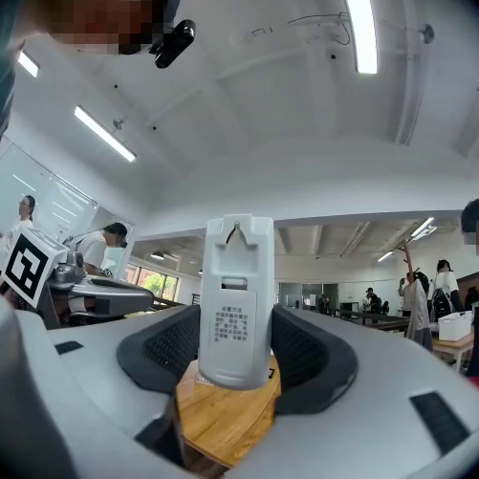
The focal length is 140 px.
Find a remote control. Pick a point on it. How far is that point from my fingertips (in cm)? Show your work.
Where the fingertips would meet: at (228, 303), depth ~ 10.7 cm
Remote control: at (236, 311), depth ~ 8.7 cm
Forward = object depth - fingertip depth = 8.7 - 10.7 = -2.0 cm
Right of the fingertips ~ 0.7 cm
Down from the fingertips ~ -0.4 cm
Total distance = sqrt(forward**2 + right**2 + down**2) = sqrt((-2.0)**2 + 0.7**2 + (-0.4)**2) = 2.2 cm
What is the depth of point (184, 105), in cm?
183.5
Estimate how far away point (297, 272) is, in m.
6.732
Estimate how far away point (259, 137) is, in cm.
233.6
